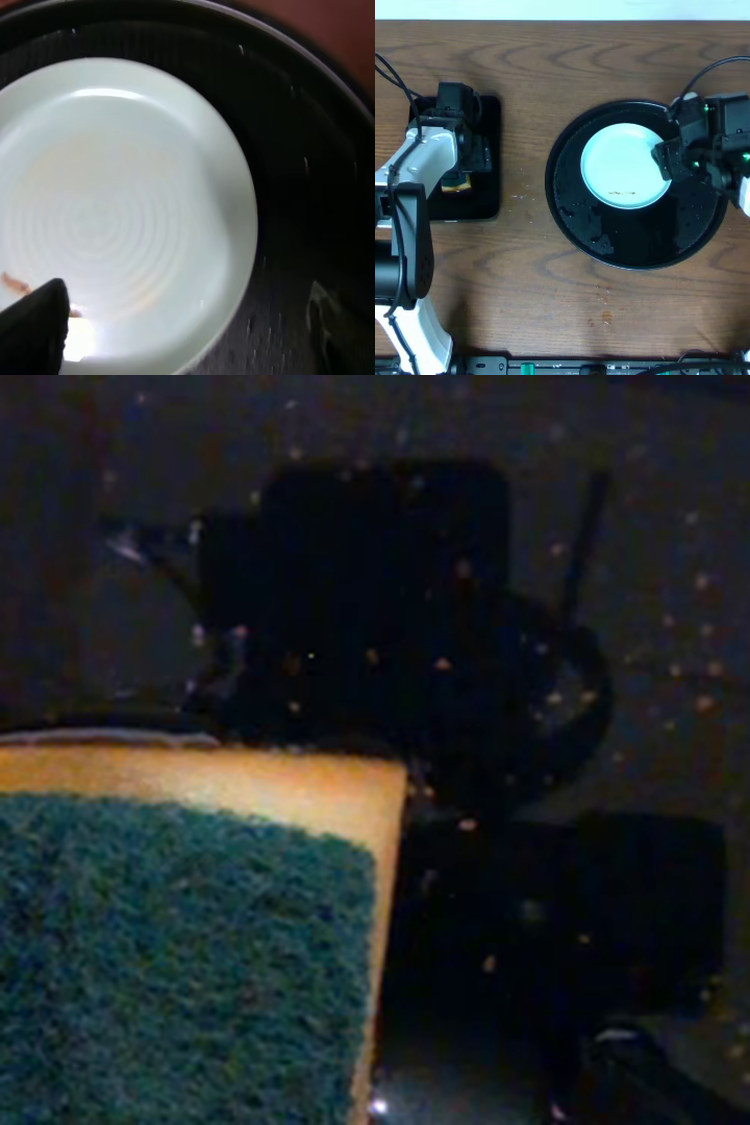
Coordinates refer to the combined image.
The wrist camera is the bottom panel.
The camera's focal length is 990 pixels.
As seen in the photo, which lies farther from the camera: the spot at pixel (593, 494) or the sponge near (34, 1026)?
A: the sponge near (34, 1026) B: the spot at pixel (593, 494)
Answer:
B: the spot at pixel (593, 494)
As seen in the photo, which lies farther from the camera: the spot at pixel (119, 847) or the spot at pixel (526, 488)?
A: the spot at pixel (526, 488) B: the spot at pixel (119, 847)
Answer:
A: the spot at pixel (526, 488)
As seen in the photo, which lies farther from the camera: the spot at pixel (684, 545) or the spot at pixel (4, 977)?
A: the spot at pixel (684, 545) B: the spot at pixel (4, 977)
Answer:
A: the spot at pixel (684, 545)
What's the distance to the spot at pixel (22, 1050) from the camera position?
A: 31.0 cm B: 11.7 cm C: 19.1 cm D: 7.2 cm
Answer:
D: 7.2 cm
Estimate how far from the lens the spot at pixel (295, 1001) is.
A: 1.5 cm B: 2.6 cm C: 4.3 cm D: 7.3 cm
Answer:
D: 7.3 cm
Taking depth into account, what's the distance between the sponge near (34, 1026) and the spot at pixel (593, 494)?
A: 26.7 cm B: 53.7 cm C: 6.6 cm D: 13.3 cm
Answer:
C: 6.6 cm
